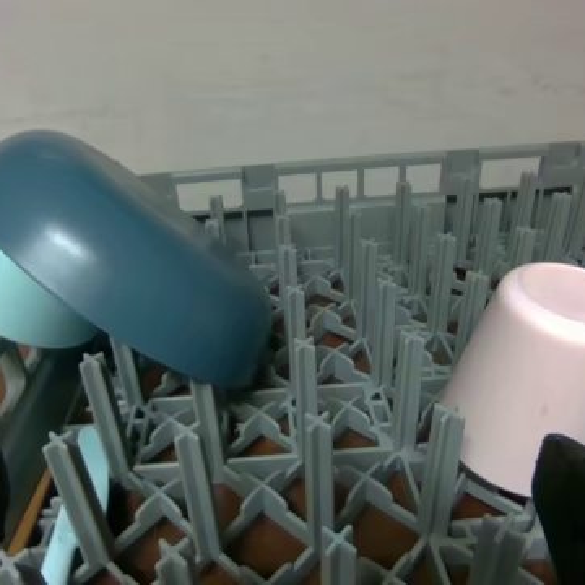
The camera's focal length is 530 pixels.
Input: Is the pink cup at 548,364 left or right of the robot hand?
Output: Right
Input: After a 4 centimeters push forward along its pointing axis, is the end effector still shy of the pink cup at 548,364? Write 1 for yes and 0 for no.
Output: 1
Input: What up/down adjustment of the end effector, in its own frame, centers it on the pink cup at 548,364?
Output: Down: 4.0 centimeters
